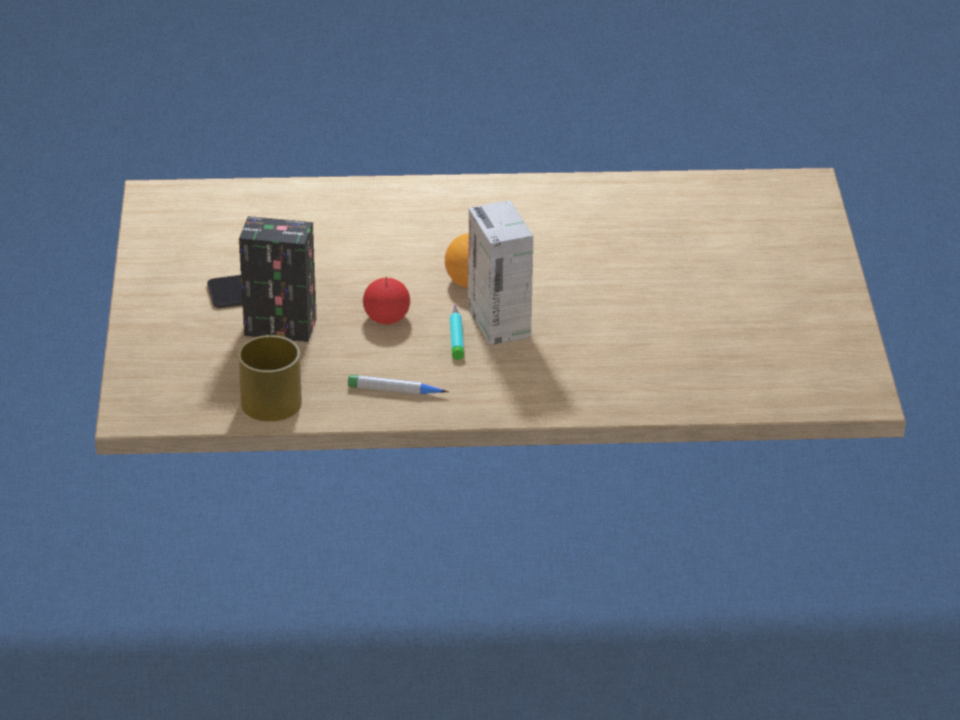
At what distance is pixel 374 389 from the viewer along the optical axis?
354.6 cm

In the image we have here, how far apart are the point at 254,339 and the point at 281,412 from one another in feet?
0.34

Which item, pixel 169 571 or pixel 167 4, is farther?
pixel 167 4

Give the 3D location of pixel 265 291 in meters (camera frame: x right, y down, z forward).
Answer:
(-0.293, -0.094, 3.597)

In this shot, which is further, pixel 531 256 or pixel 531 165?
pixel 531 165

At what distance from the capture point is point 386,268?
3785mm

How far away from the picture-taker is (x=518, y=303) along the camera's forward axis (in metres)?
3.61

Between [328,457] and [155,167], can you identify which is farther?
[155,167]

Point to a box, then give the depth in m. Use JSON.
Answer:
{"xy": [278, 278], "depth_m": 3.581}

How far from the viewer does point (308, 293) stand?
3.60 meters

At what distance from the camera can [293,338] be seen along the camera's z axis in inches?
143.21

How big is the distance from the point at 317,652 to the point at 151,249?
0.80 meters

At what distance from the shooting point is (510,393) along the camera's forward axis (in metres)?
3.55

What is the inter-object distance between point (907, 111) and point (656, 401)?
7.464 feet

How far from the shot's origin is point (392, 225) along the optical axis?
3.88 m

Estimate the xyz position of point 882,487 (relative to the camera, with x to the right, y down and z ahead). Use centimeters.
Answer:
(70.4, 22.3, 460.4)

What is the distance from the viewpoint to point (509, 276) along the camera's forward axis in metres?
3.58

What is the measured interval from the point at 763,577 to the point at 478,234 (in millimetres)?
1094
